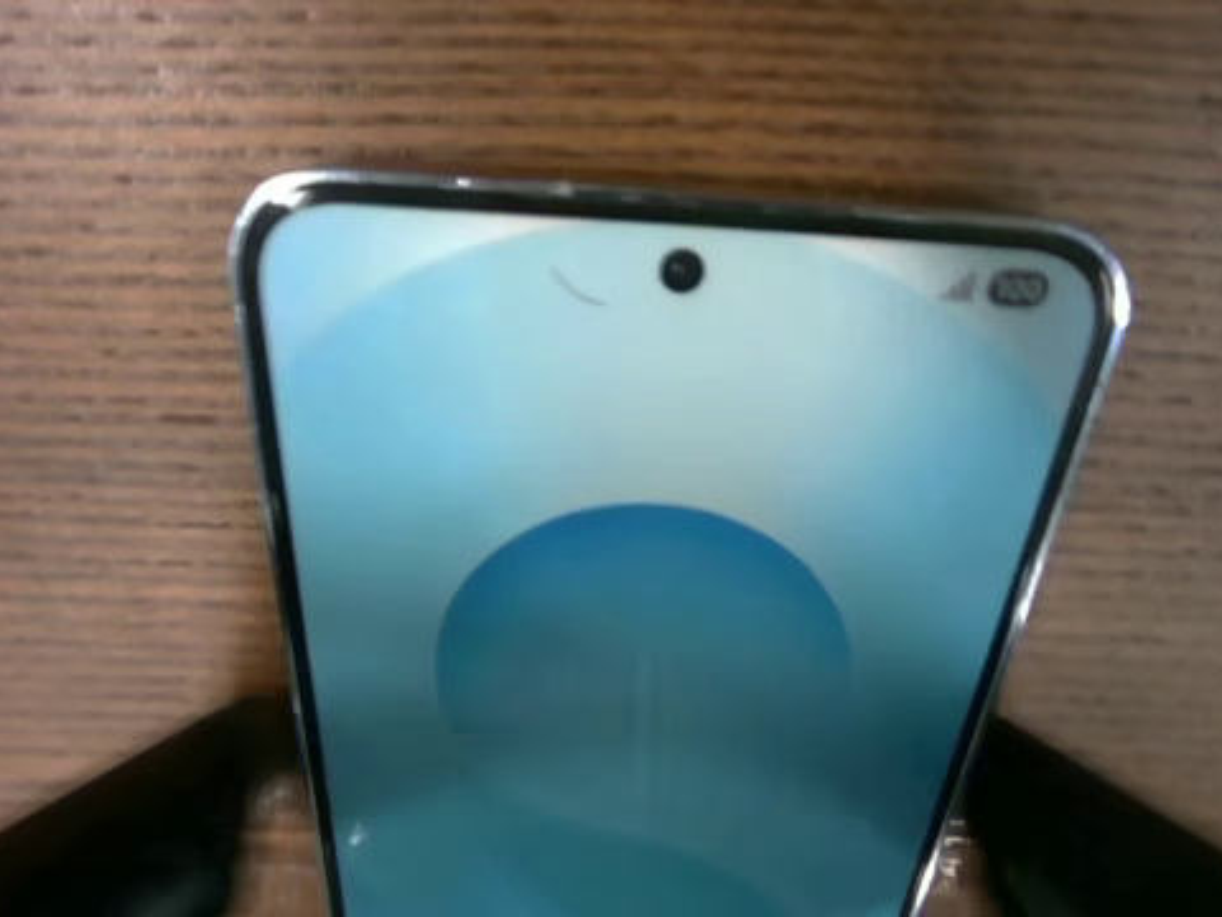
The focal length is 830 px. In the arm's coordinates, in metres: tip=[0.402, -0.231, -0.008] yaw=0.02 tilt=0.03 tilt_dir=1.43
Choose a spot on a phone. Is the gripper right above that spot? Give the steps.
Phone: at (675, 429)
Spot straight below the gripper: (615, 753)
Offset right in the picture ~ 0.005 m
Offset up in the picture ~ 0.044 m
Picture right, in the arm's axes = (cos(yaw), sin(yaw)) = (cos(0.02), sin(0.02)) = (1.000, 0.020)
Picture up, in the arm's axes = (-sin(yaw), cos(yaw)) = (-0.020, 1.000)
Move = offset right * picture right + offset up * picture up = 0.005 * (1.000, 0.020) + 0.044 * (-0.020, 1.000) = (0.004, 0.044) m
Goal = tip + move = (0.402, -0.231) + (0.004, 0.044) = (0.406, -0.187) m
Length of the move = sqrt(0.004**2 + 0.044**2) = 0.044 m
Lined up (within 0.02 m)? 0.044 >= 0.02, so no
